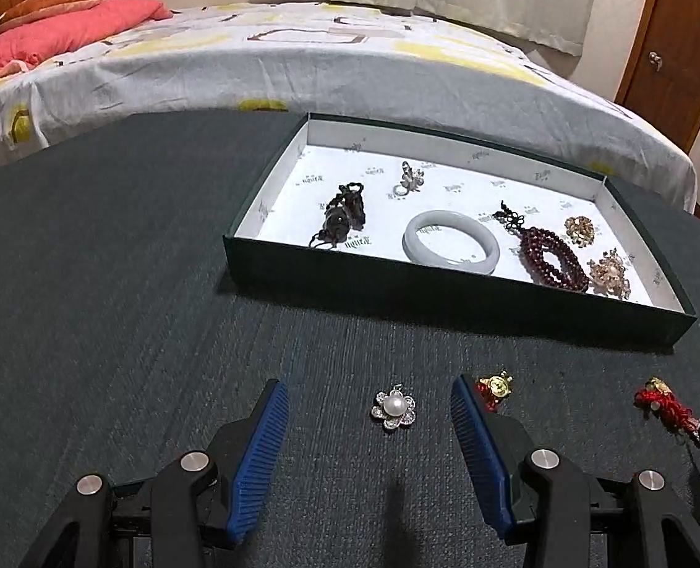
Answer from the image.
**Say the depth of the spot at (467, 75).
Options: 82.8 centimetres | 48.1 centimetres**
48.1 centimetres

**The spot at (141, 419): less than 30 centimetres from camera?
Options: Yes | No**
Yes

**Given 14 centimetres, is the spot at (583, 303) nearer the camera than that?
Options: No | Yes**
No

